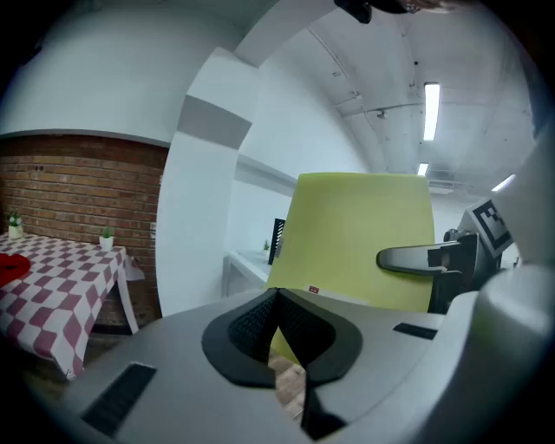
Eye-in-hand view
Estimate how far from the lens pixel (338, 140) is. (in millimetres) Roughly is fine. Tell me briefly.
The range from the camera to pixel (338, 140) is 1849 millimeters.
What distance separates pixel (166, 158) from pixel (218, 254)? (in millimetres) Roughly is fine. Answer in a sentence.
The actual distance between pixel (166, 158) and pixel (218, 254) is close to 688 millimeters.
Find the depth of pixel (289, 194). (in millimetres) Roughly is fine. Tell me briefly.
The camera is separated from pixel (289, 194) by 1437 millimeters.
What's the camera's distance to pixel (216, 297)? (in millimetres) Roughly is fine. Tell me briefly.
Pixel (216, 297) lies at roughly 811 millimeters from the camera.
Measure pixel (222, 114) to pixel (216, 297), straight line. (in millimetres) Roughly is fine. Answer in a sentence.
A string stretched from pixel (222, 114) to pixel (216, 297) would measure 1179 millimeters.
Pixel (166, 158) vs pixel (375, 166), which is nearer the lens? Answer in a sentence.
Measured from the camera, the closer of pixel (166, 158) and pixel (375, 166) is pixel (166, 158).
